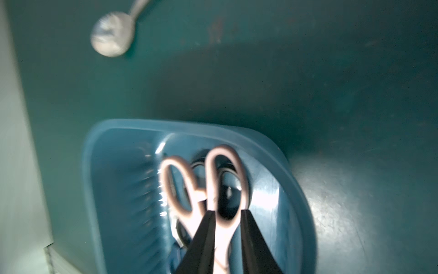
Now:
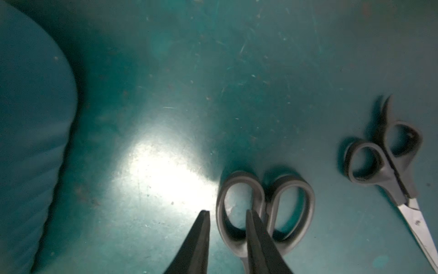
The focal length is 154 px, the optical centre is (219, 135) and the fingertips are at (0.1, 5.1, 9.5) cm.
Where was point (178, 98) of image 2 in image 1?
[379, 137]
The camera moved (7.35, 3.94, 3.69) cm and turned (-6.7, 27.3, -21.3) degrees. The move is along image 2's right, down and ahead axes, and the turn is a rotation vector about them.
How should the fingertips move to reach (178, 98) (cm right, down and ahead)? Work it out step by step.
In image 1: (379, 137)
Lens distortion: small
Without the rotation = (379, 137) rotated by (6.7, -27.3, 21.3) degrees = (267, 152)
Disparity in x = 267 - 178 = 89 px
Pixels from centre = 267 - 219 = 48 px
Depth = (focal length * move right - pixels from centre * move ahead) / disparity = (154 * 7.35 - 48 * 3.69) / 89 = (1131.9 - 177.12) / 89 = 954.78 / 89 = 10.7 cm
Right of the camera = (x - centre x) * depth / focal length = (178 - 219) * 10.7 / 154 = -2.8 cm
Down from the camera = (y - centre y) * depth / focal length = (98 - 135) * 10.7 / 154 = -2.6 cm
From the fingertips = (right, down, depth) - fingertips = (-2.8, -2.6, 10.7) - (0.1, 5.1, 9.5) = (-2.9, -7.7, 1.2) cm
Between the fingers? no
